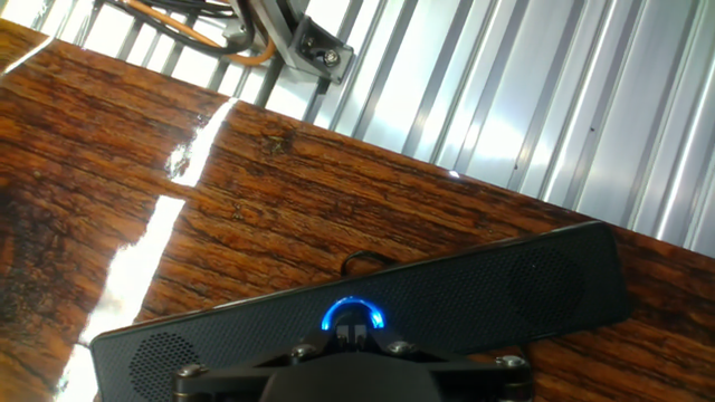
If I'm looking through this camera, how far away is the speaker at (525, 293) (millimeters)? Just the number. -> 290
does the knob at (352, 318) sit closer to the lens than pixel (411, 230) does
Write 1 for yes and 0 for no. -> 1
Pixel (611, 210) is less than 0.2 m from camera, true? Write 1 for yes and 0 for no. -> 0
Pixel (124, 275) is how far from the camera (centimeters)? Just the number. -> 37.3
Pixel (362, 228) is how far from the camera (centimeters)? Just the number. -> 36.4
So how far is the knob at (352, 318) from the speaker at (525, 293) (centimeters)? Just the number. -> 10.0
